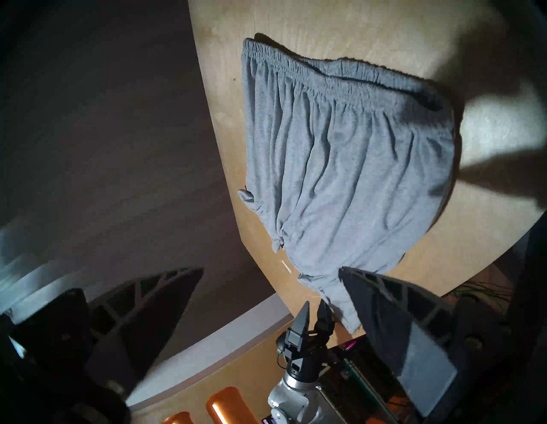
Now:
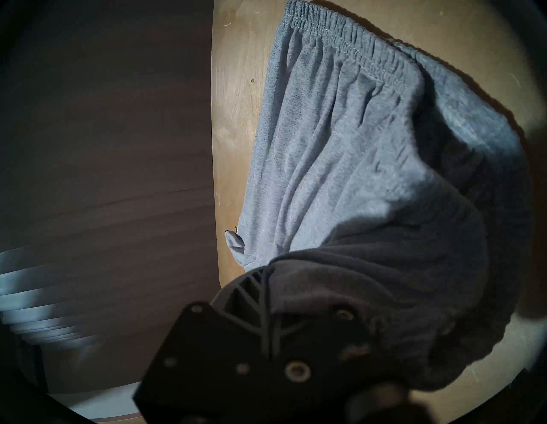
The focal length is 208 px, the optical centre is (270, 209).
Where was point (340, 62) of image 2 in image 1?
[276, 72]
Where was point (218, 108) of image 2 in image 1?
[212, 97]
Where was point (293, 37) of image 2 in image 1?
[251, 61]
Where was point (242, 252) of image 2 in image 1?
[253, 201]
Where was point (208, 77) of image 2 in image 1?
[193, 65]
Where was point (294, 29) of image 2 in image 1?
[251, 57]
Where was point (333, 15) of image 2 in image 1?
[268, 48]
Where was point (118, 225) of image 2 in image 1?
[143, 213]
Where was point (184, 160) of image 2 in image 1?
[188, 144]
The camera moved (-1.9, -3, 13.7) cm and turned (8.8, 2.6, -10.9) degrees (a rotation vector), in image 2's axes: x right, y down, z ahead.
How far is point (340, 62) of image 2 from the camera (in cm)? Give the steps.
Match in image 1: (276, 72)
Lens distortion: too large to triangulate
Estimated depth ≈ 11.4 cm
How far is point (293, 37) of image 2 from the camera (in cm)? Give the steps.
Match in image 1: (251, 61)
Lens distortion: too large to triangulate
Estimated depth ≈ 12.9 cm
